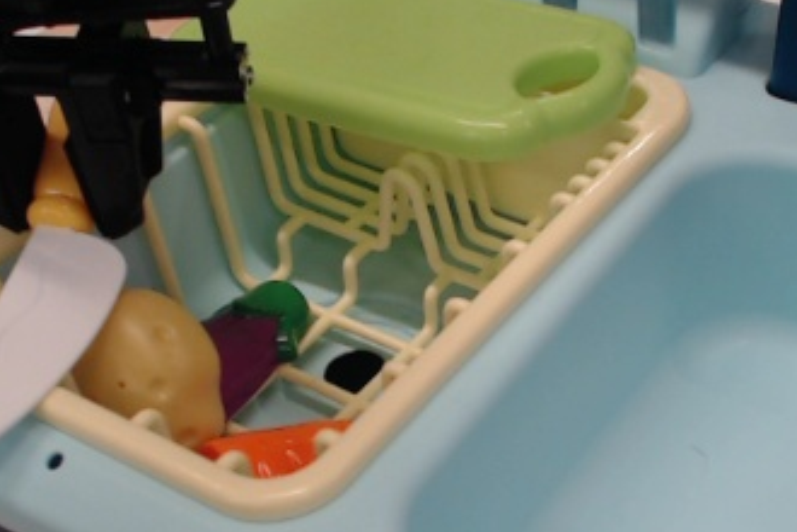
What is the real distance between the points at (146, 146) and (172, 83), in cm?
3.8
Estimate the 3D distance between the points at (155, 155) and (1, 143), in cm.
3.7
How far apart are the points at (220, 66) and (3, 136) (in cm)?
6.5
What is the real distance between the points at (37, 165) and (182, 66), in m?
0.069
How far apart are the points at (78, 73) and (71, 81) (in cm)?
0.5
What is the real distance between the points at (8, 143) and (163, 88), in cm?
5.1
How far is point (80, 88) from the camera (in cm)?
33.1
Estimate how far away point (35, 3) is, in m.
0.317
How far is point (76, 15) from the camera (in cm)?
32.0
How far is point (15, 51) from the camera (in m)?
0.341
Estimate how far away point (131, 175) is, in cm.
35.1
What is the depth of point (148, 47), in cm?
34.1
